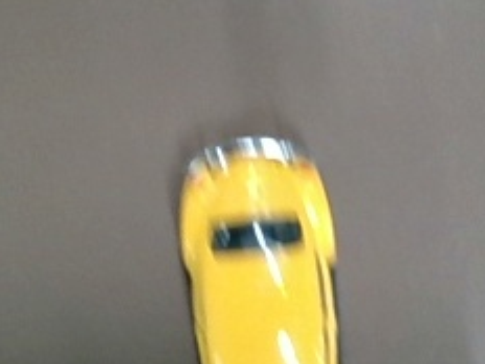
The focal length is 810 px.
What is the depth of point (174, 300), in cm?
25.7
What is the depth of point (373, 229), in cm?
25.5
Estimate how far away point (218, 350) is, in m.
0.220
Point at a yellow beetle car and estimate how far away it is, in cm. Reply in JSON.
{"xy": [258, 235], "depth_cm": 21.7}
